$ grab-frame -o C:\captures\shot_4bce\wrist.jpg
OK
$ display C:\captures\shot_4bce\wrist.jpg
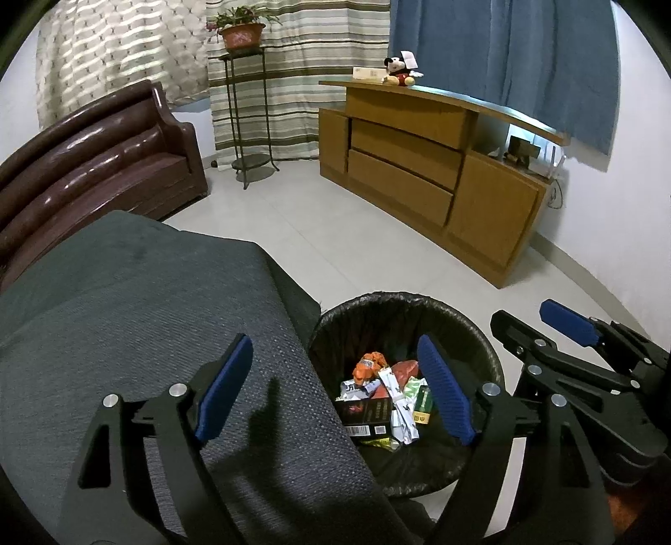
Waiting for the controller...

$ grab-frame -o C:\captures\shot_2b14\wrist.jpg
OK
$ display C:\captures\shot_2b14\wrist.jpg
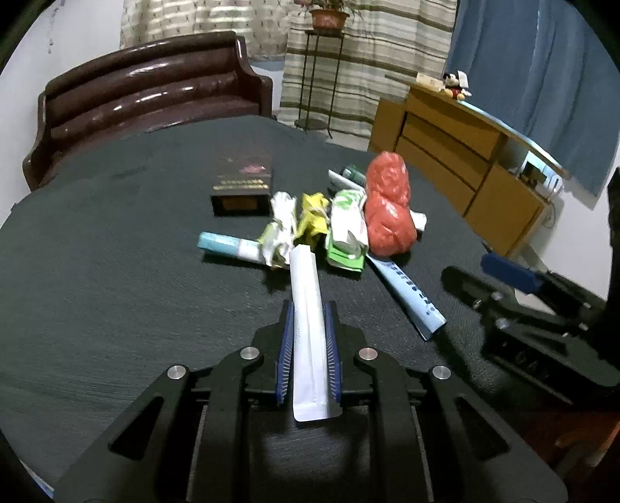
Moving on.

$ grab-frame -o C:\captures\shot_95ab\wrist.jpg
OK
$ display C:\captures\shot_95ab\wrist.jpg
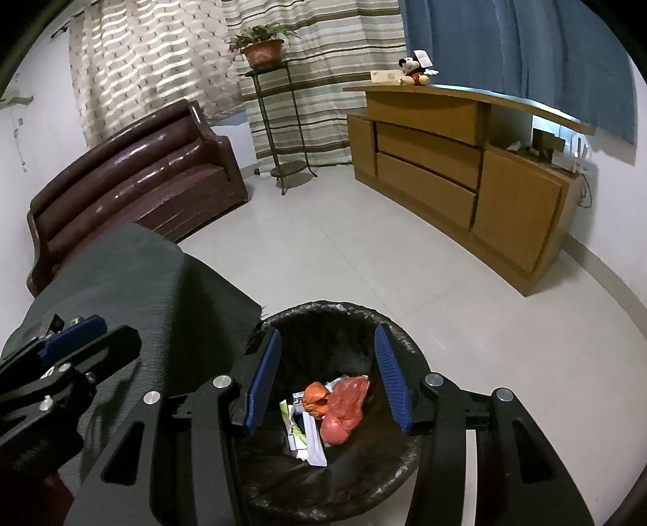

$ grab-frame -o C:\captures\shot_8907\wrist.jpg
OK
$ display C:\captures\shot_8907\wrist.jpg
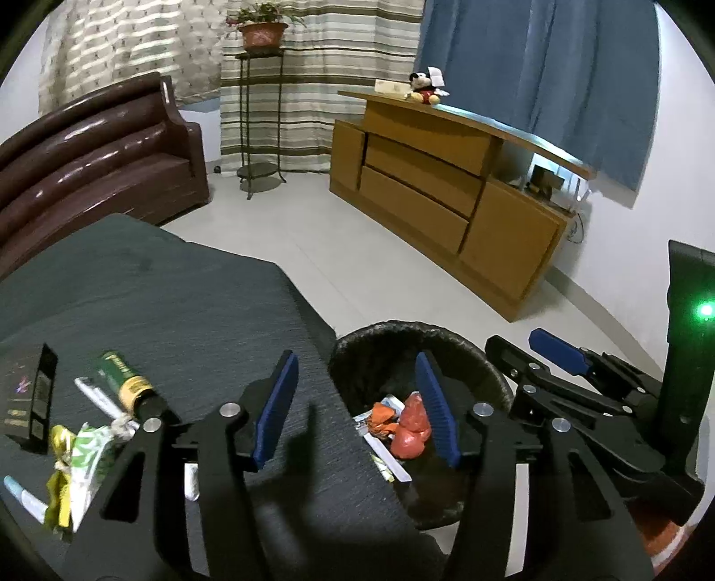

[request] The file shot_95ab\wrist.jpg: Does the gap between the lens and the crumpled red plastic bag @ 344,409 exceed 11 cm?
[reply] yes
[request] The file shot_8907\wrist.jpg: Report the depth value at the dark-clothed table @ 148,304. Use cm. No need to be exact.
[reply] I'd estimate 18 cm.
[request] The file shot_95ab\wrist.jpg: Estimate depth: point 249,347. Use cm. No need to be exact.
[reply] It's 28 cm away.
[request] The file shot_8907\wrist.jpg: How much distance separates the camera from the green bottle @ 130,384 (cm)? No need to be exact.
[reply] 11 cm.
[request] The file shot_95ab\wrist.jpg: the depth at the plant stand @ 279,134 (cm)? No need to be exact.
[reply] That's 175 cm.
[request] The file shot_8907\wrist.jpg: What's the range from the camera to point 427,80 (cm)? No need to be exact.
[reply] 99 cm, roughly.
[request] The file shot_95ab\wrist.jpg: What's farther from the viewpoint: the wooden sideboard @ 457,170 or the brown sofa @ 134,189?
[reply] My answer is the brown sofa.
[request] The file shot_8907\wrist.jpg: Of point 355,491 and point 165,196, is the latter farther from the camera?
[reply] yes
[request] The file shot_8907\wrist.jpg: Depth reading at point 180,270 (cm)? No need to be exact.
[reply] Looks like 22 cm.
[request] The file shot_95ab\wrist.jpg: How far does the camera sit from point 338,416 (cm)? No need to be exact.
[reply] Roughly 26 cm from the viewpoint.
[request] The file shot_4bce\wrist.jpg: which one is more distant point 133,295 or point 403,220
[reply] The more distant is point 403,220.
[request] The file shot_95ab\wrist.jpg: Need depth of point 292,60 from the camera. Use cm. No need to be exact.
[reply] It's about 128 cm away.
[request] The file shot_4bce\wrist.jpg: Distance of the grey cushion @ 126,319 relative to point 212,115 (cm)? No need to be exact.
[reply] About 212 cm apart.
